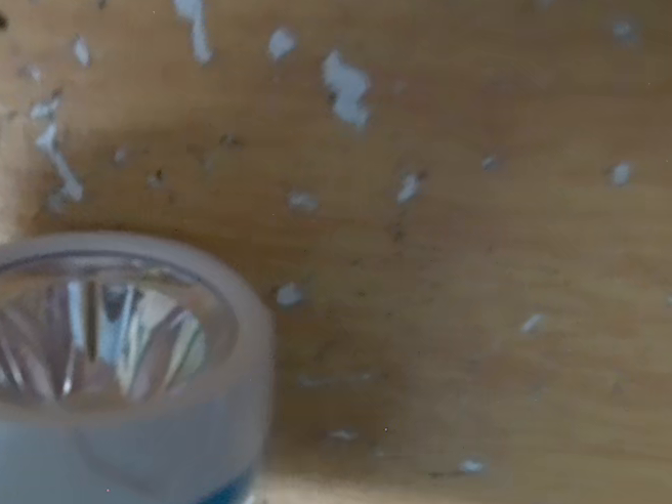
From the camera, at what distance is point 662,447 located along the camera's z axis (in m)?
0.14

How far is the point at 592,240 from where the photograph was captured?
122 millimetres

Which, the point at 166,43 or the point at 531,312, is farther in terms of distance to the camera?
the point at 531,312

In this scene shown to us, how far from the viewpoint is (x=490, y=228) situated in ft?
0.39

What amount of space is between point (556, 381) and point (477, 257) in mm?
25

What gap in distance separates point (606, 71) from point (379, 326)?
47 mm

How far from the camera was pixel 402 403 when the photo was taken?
12.4 cm

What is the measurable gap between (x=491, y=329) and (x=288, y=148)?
43mm

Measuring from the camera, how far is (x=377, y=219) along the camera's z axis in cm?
11.4

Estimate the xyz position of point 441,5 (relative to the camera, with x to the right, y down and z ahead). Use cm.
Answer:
(1.3, -3.2, 10.6)

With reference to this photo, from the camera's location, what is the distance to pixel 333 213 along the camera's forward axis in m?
0.11

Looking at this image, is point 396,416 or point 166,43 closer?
point 166,43

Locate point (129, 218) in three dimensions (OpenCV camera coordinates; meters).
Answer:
(-0.032, -0.005, 0.105)

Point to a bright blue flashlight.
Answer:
[85, 487]

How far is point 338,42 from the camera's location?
104 millimetres

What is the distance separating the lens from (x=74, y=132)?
3.90 inches
